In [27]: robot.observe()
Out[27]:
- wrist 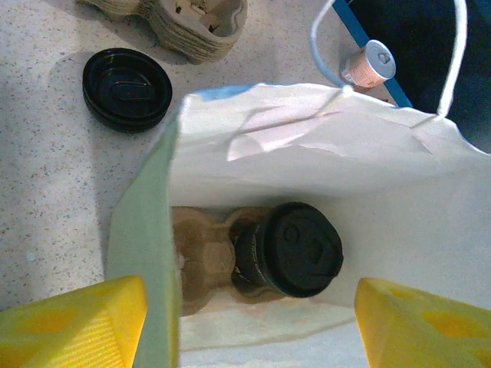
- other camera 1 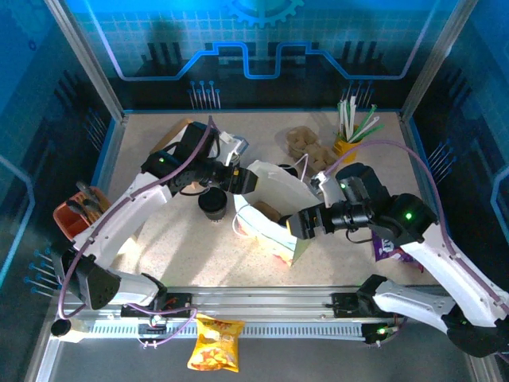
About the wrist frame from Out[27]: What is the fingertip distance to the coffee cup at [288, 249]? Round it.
The distance from the fingertips to the coffee cup at [288, 249] is 18cm.
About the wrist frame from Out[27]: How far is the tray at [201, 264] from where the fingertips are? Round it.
From the end effector fingertips to the tray at [201, 264] it is 21cm.
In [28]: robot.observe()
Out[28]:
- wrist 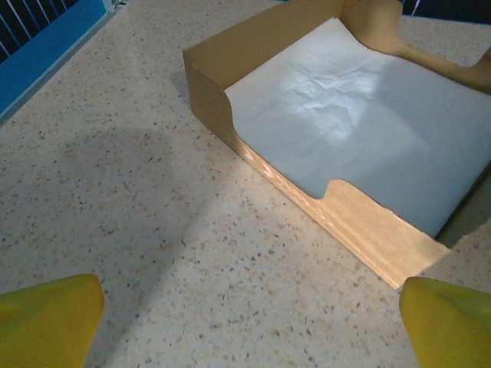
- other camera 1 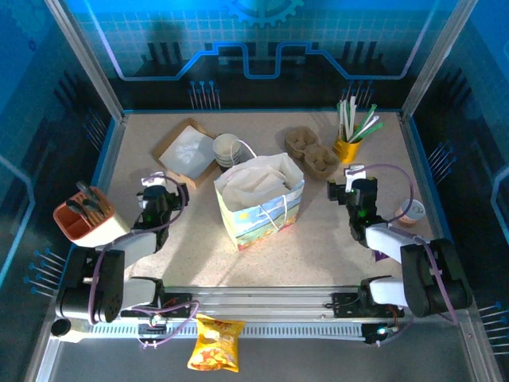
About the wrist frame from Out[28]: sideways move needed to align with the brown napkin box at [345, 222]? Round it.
Taken left-right from the claw, the brown napkin box at [345, 222] is located 5cm right.
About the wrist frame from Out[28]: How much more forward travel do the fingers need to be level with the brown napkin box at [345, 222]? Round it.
The axial distance from the jaws to the brown napkin box at [345, 222] is 7cm.
